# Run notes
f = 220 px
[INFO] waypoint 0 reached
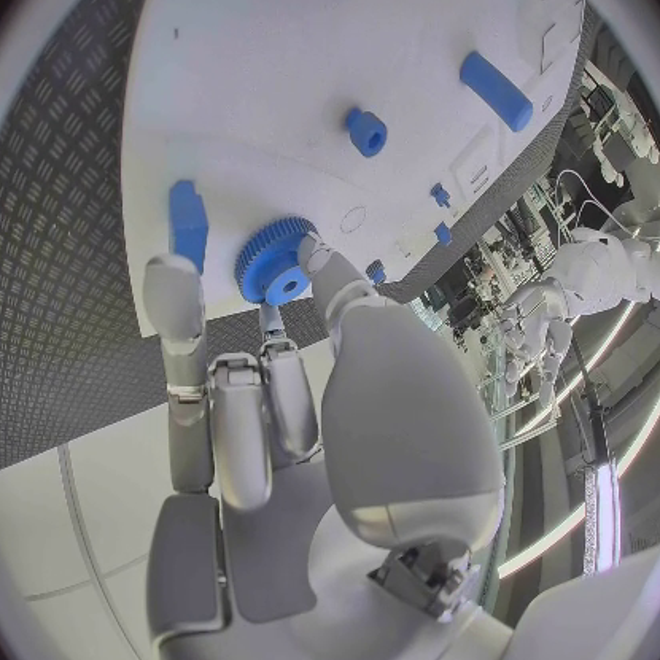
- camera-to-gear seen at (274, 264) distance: 4.7 inches
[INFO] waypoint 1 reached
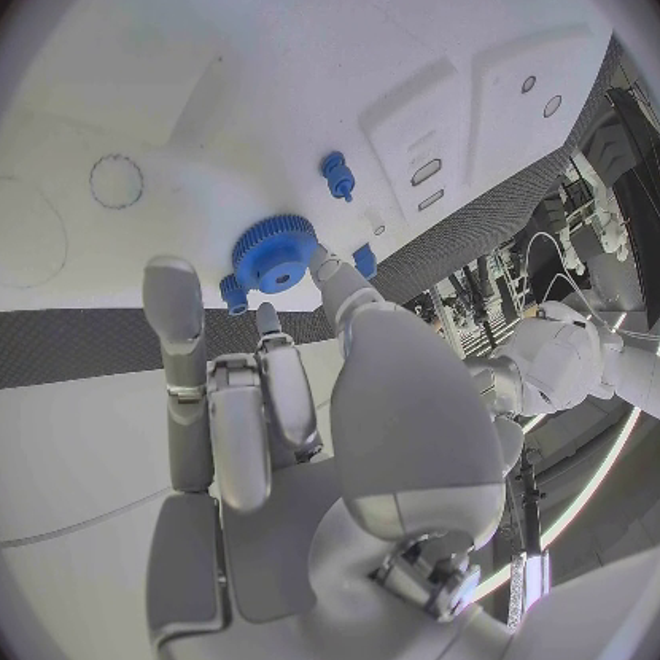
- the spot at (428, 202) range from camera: 6.3 inches
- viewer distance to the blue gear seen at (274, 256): 5.2 inches
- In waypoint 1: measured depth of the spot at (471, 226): 10.7 inches
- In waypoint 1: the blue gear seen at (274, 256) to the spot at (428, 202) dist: 5.2 inches
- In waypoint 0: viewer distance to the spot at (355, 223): 6.4 inches
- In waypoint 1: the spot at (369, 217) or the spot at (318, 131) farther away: the spot at (369, 217)
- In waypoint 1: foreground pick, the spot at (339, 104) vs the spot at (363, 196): the spot at (339, 104)
